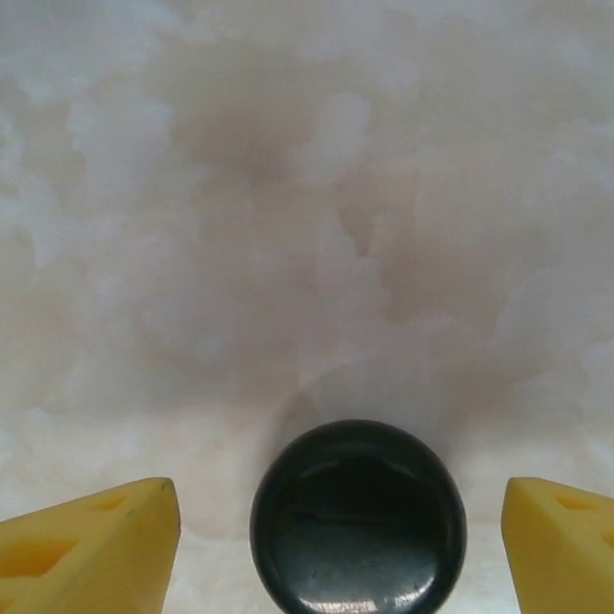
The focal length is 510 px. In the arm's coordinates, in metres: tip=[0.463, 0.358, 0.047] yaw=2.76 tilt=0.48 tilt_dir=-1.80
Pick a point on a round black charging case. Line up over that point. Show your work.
Round black charging case: at (357, 518)
Going straight down, the gripper lands at: (346, 478)
Gap right in the image: about 0.002 m
Gap up in the image: about -0.009 m
Image right, in the arm's axes = (cos(yaw), sin(yaw)) = (cos(2.76), sin(2.76)) = (-0.928, 0.372)
Image up, in the arm's axes = (-sin(yaw), cos(yaw)) = (-0.372, -0.928)
Move = gap right * image right + gap up * image up = 0.002 * (-0.928, 0.372) + (-0.009) * (-0.372, -0.928) = (0.001, 0.009) m
Goal = tip + move = (0.463, 0.358) + (0.001, 0.009) = (0.464, 0.367) m
Length of the move = sqrt(0.001^2 + 0.009^2) = 0.009 m
Already lined up (within 0.02 m)? 0.009 < 0.02, so yes
